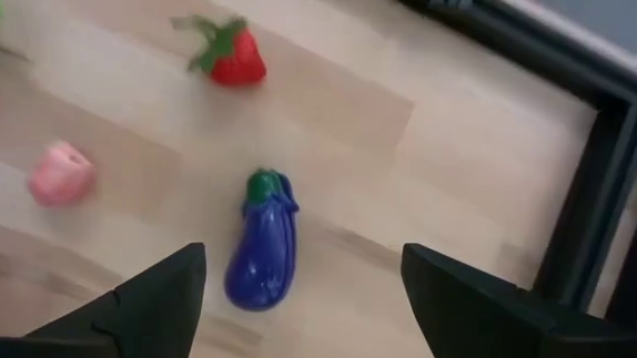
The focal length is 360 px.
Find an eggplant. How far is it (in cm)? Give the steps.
Position in the image: (264, 253)
Opposite edges: (251, 310), (283, 174)
Apparent size = √((283 − 251)² + (310 − 174)²) = 140 px
True size ≈ 7.3 cm
Depth = focal length × true size ÷ apparent size = 360 × 7.3 ÷ 140 = 18.8 cm
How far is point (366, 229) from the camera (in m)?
0.207
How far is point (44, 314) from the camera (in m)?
0.187
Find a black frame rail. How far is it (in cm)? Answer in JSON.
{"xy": [582, 210], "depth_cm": 21.7}
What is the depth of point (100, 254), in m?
0.191
